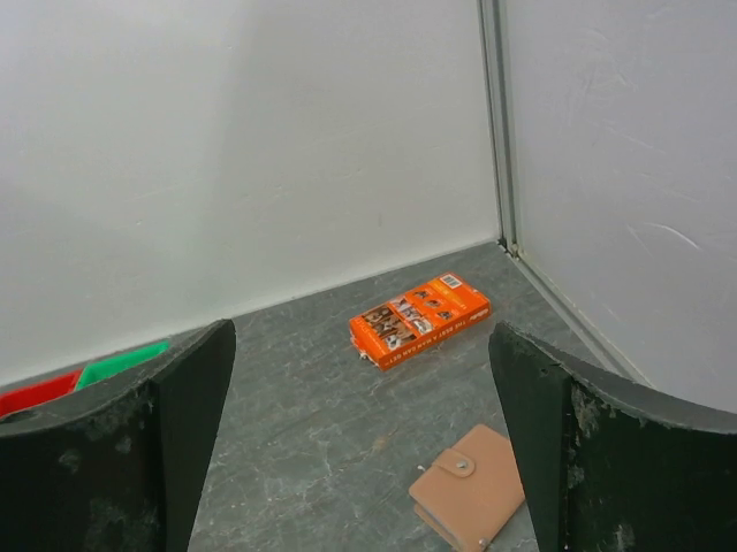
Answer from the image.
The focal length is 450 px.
- farthest of the orange packet @ [420, 319] and the card holder @ [472, 489]: the orange packet
- point [632, 131] distance to camera: 42.0 centimeters
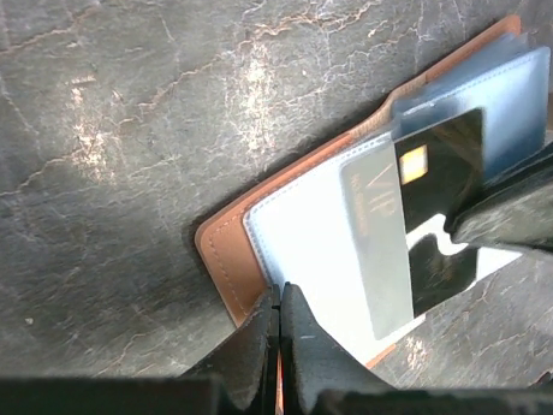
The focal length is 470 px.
- farthest of point [468, 89] and point [327, 40]: point [468, 89]
- the black credit card @ [441, 187] distance to camera: 16.7 centimeters
